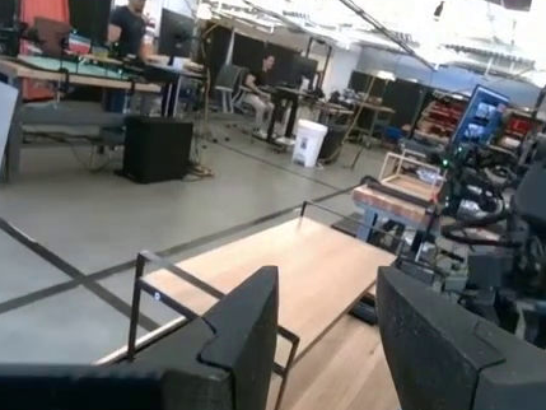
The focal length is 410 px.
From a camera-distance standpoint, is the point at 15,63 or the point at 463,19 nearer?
the point at 15,63

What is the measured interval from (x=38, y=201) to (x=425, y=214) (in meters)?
2.627

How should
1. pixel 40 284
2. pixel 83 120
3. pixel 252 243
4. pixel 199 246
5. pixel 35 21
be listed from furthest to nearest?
pixel 83 120 > pixel 35 21 > pixel 199 246 > pixel 40 284 > pixel 252 243

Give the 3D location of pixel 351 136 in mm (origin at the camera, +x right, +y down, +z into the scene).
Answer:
(1043, -890, 5380)

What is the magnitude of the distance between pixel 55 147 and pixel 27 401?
14.398 feet

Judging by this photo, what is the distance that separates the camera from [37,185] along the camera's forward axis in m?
3.254

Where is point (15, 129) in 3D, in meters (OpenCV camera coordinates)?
(-1.836, -0.541, 3.045)

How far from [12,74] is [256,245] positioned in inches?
120.50

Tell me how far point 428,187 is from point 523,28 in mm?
3415

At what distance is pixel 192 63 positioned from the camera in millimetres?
4636

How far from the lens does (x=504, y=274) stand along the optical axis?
448 mm

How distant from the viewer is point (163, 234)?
290.9cm

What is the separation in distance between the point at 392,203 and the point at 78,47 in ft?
9.594

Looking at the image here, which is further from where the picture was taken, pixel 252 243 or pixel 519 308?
pixel 252 243

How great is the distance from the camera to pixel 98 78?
3.411 meters

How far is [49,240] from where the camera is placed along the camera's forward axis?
8.261 ft

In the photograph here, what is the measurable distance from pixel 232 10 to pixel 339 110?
185.3cm

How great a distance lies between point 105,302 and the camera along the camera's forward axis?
2.049 meters

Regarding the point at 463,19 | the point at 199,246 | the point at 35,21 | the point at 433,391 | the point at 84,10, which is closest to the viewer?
the point at 433,391

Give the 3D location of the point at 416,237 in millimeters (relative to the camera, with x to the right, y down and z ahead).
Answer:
(749, 169, 2099)

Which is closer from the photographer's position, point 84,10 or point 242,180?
point 84,10

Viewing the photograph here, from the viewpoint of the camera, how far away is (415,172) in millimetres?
2295

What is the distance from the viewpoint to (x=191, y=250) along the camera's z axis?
279.3 cm
